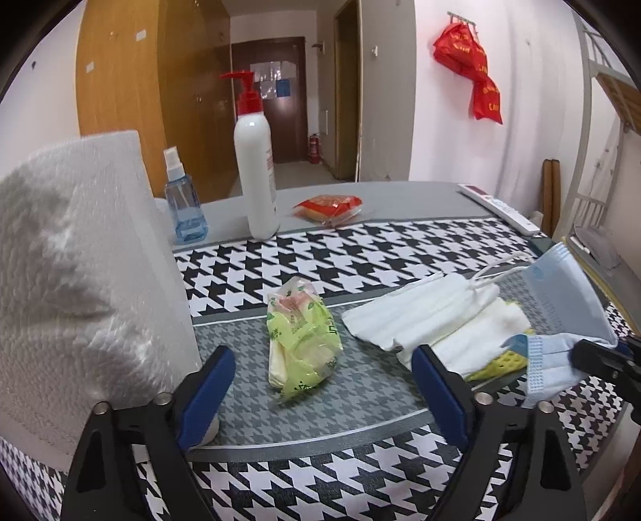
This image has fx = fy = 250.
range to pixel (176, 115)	100.8 centimeters
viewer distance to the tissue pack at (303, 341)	13.6 centimeters
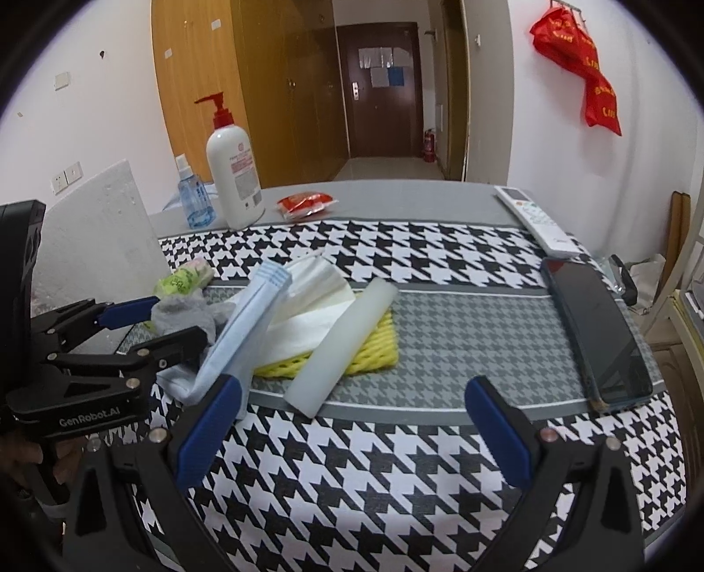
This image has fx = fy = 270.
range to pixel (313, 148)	209.3 centimeters
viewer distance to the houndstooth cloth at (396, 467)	12.2 centimeters
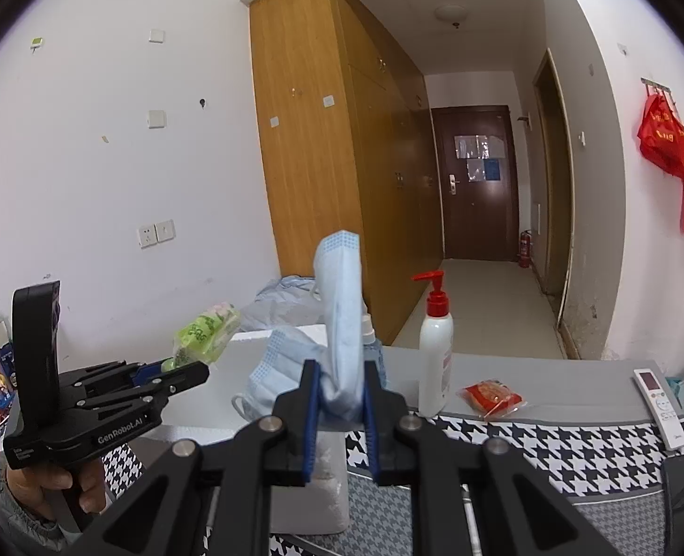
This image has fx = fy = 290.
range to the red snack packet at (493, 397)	33.3 centimeters
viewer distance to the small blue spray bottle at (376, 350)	41.0 centimeters
